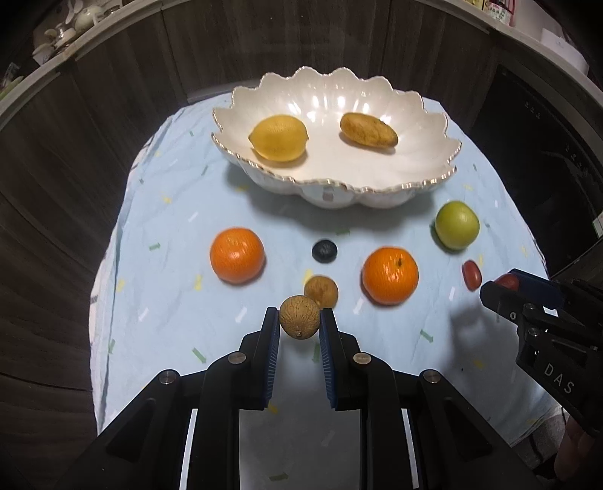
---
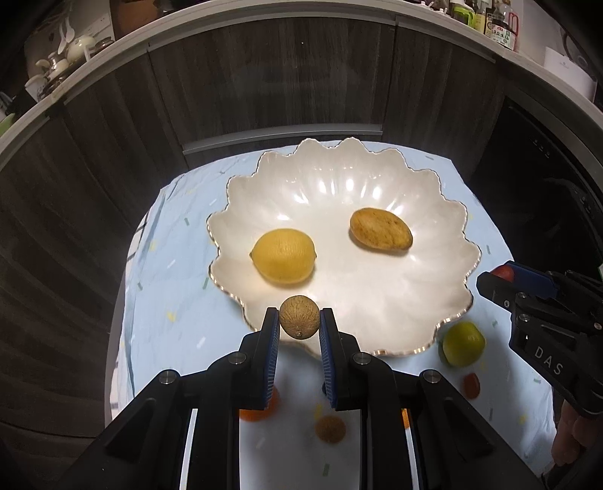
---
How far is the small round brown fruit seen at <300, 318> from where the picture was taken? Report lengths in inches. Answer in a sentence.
The z-distance from the camera to the small round brown fruit seen at <300, 318> is 4.4 inches.
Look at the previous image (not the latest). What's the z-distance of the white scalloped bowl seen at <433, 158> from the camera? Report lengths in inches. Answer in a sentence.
The z-distance from the camera to the white scalloped bowl seen at <433, 158> is 8.7 inches.
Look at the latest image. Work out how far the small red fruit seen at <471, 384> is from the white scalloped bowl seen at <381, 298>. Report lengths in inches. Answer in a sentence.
Measured point to point, the small red fruit seen at <471, 384> and the white scalloped bowl seen at <381, 298> are 5.7 inches apart.
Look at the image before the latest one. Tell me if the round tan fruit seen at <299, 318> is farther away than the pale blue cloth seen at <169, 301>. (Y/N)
N.
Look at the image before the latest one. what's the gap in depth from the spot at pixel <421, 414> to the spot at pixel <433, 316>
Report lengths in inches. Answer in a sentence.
Compared with the spot at pixel <421, 414>, the spot at pixel <433, 316> is farther from the lens by 4.9 inches.
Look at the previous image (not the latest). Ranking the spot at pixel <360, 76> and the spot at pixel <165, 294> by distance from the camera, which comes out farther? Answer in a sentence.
Comparing the spot at pixel <360, 76> with the spot at pixel <165, 294>, the object at greater depth is the spot at pixel <360, 76>.
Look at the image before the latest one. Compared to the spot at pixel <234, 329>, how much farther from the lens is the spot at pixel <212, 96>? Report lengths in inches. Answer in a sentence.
Compared with the spot at pixel <234, 329>, the spot at pixel <212, 96> is farther from the lens by 14.2 inches.
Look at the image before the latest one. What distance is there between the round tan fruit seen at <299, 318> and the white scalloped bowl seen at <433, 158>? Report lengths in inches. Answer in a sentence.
Going straight from the round tan fruit seen at <299, 318> to the white scalloped bowl seen at <433, 158> covers 9.4 inches.
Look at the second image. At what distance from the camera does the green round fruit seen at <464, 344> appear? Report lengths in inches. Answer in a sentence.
The distance between the camera and the green round fruit seen at <464, 344> comes out to 6.5 inches.
